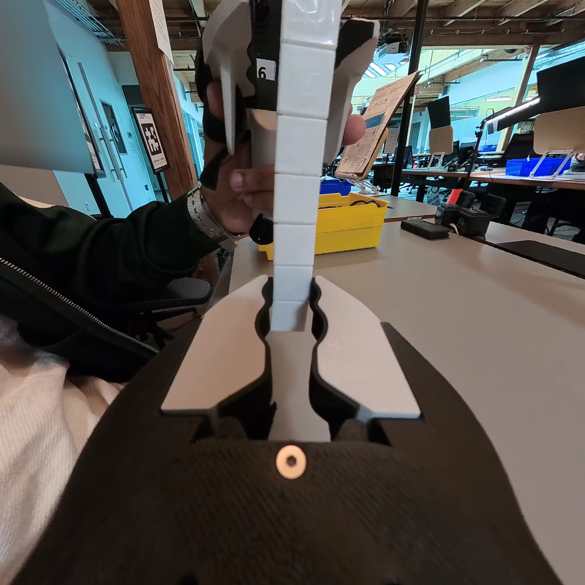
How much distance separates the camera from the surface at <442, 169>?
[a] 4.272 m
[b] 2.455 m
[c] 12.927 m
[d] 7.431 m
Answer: b
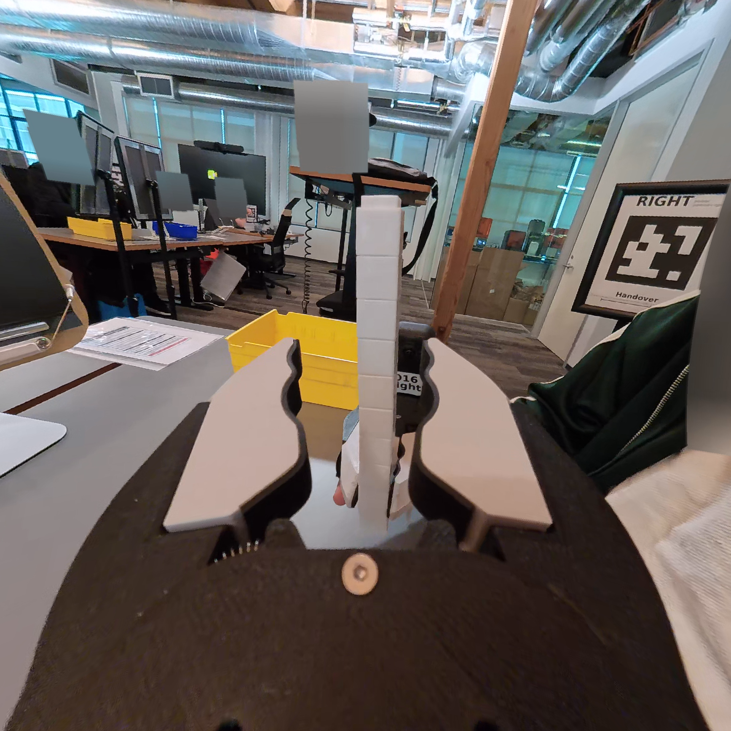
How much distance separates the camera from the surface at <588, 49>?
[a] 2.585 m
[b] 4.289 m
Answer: a
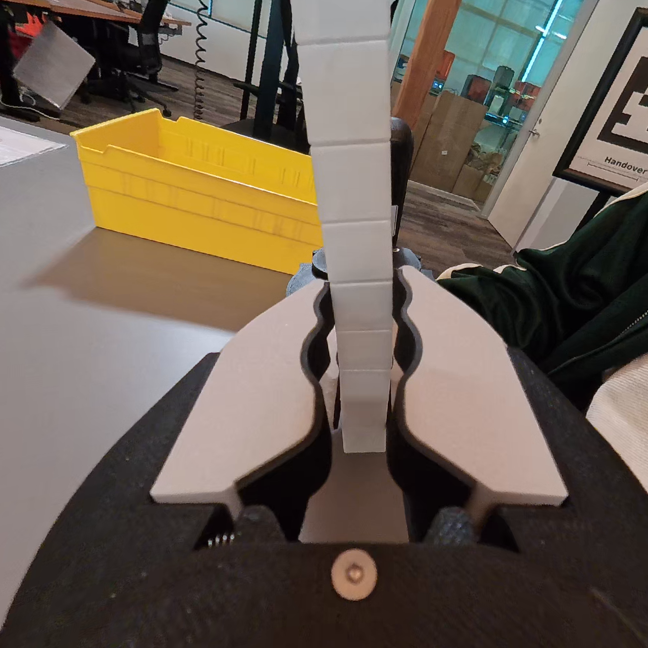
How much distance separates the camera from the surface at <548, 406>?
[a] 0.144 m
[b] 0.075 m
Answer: b
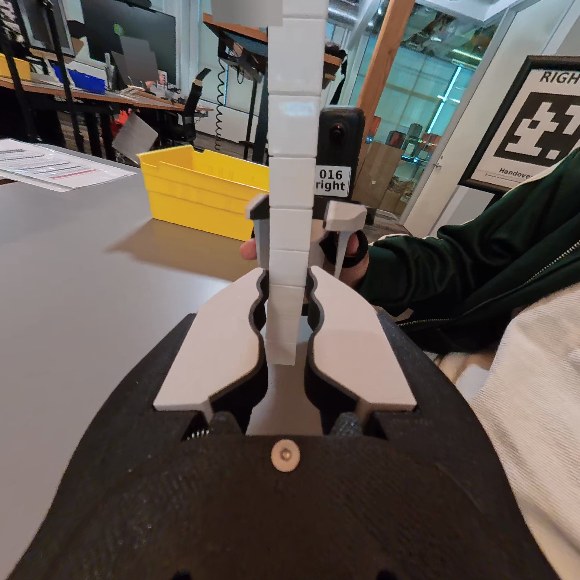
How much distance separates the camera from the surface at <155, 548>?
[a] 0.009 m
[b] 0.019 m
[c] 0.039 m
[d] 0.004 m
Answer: c
